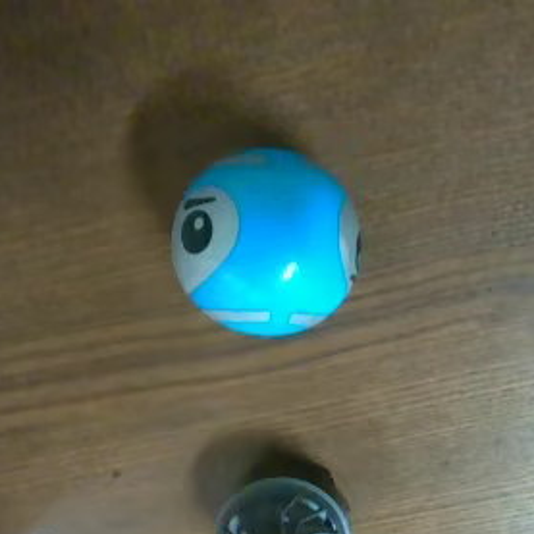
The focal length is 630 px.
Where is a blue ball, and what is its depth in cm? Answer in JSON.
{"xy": [267, 222], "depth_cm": 17.9}
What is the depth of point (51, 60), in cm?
22.2
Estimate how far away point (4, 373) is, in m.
0.25
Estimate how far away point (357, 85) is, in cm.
22.4
